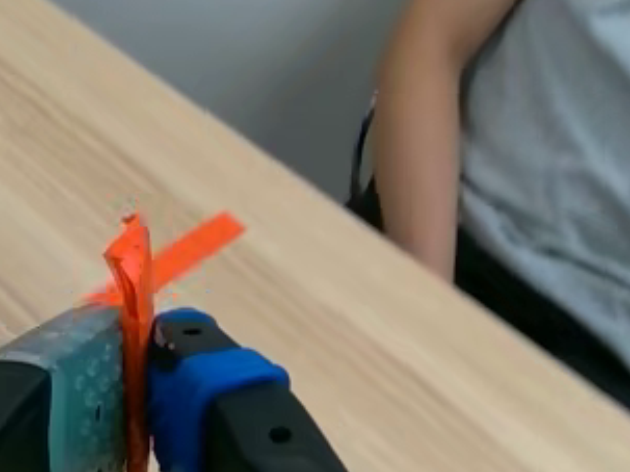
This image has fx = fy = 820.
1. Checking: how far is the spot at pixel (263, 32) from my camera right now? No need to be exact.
approx. 97 cm
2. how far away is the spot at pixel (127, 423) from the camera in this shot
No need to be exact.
approx. 12 cm
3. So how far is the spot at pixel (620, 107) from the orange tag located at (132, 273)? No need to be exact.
approx. 63 cm
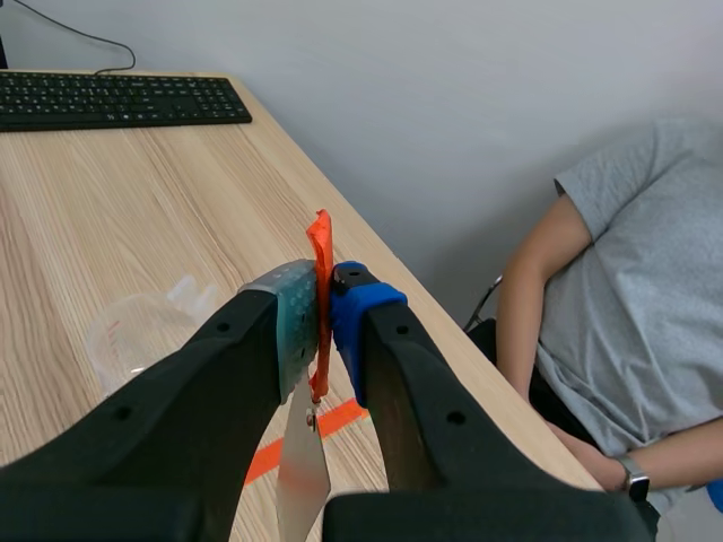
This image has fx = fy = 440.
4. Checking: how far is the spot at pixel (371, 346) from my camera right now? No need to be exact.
approx. 10 cm
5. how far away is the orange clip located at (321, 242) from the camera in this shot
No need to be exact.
approx. 12 cm
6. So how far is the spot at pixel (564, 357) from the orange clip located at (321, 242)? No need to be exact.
approx. 71 cm
